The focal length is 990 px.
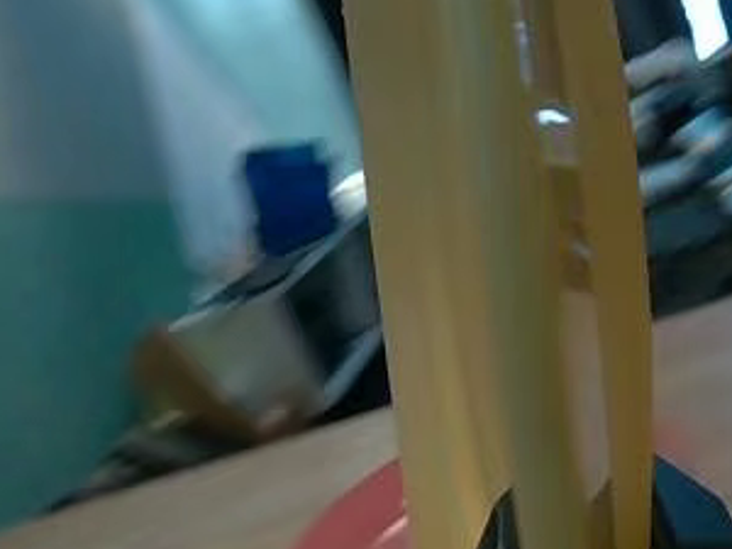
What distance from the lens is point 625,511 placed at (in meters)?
0.080

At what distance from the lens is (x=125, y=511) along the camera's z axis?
0.827 meters

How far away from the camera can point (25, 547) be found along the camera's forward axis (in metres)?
0.825

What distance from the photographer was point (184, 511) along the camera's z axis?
793 mm
